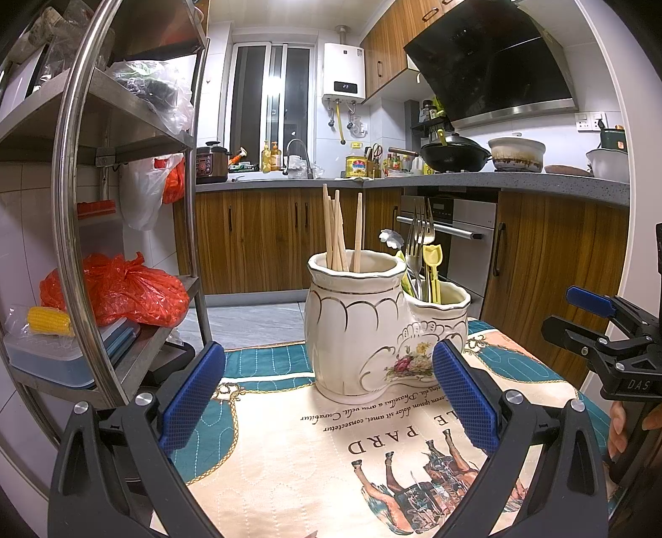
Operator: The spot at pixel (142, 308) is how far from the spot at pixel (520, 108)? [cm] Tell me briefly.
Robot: The Euclidean distance from the spot at pixel (520, 108) to the spot at pixel (142, 308) measures 158.7cm.
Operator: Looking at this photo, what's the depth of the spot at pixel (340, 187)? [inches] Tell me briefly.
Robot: Looking through the camera, the spot at pixel (340, 187) is about 60.6in away.
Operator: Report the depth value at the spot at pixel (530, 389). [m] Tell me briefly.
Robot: In this image, the depth of the spot at pixel (530, 389) is roughly 0.208m.
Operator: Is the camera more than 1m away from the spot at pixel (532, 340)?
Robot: no
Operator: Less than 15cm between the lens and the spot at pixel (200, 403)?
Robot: yes
